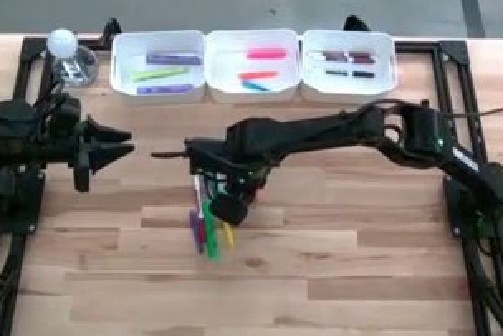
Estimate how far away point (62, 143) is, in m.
0.80
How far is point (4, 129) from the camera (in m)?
0.72
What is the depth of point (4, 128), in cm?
72.1
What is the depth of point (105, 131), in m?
0.87
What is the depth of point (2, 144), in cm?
74.3
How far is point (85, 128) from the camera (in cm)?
86.6
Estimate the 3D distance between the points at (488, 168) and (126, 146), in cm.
61.4
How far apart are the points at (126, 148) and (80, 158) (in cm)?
9.8
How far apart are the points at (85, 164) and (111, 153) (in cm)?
8.3
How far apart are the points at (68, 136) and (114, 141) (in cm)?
9.5
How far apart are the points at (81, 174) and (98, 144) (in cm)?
6.8
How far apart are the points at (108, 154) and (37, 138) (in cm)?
11.0
